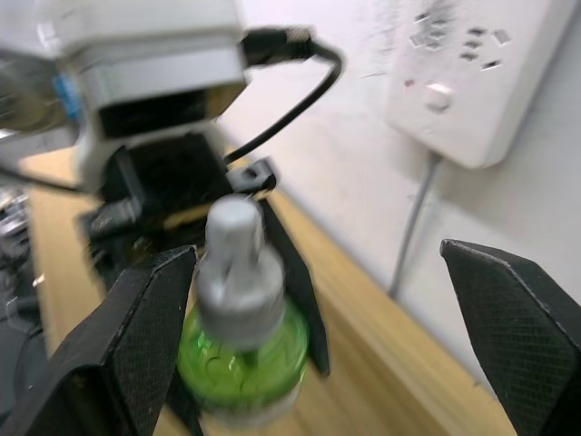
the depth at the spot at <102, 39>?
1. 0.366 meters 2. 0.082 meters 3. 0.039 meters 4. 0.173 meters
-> 2.
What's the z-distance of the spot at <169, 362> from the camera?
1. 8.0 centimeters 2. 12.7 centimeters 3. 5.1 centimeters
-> 1.
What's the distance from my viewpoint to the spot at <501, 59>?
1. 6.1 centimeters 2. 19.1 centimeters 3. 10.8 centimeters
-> 2.
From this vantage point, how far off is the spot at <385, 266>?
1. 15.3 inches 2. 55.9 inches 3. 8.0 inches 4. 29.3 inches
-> 1.
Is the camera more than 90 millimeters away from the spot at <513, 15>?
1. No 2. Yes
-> 2.
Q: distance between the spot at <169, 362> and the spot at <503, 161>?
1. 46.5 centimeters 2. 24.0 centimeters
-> 2.
